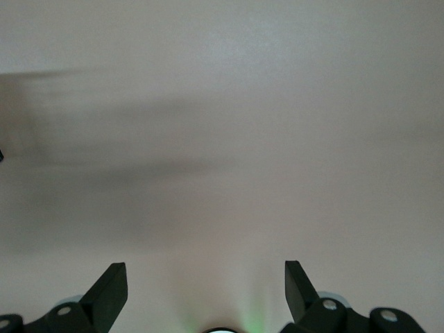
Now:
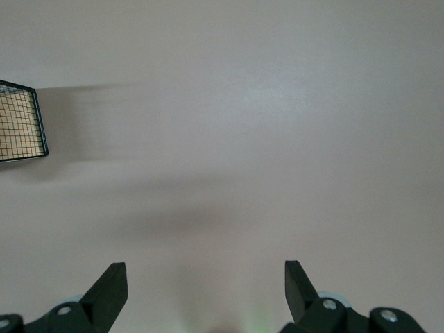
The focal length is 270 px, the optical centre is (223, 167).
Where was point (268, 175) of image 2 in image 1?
[269, 175]
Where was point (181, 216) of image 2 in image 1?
[172, 221]
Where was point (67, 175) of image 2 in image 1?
[32, 181]
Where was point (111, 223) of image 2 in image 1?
[92, 231]
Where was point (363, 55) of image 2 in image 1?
[387, 32]
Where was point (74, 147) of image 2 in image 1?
[36, 149]
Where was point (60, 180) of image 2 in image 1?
[24, 187]
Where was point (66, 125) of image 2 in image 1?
[21, 122]
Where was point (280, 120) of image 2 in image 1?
[285, 113]
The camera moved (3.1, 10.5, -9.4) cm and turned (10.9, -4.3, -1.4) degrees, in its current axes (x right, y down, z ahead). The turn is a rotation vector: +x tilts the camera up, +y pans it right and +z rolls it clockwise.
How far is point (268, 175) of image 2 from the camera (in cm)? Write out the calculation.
In image 1: (269, 175)
Lens distortion: small
With the camera's turn undone = (269, 175) rotated by (-10.9, 4.3, 1.4) degrees = (291, 229)
Shift in y = 229 − 175 = 54 px
Pixels from centre = 229 − 167 = 62 px
Depth = (focal length × move down − pixels from centre × move ahead) / shift = (270 × 10.5 − 62 × (-9.4)) / 54 = (2835 − (-582.8)) / 54 = 3417.8 / 54 = 63.3 cm
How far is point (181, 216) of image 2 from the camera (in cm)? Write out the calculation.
In image 1: (172, 221)
Lens distortion: small
With the camera's turn undone = (172, 221) rotated by (-10.9, 4.3, 1.4) degrees = (188, 275)
Shift in y = 275 − 216 = 59 px
Pixels from centre = 275 − 167 = 108 px
Depth = (focal length × move down − pixels from centre × move ahead) / shift = (270 × 10.5 − 108 × (-9.4)) / 59 = (2835 − (-1015.2)) / 59 = 3850.2 / 59 = 65.3 cm
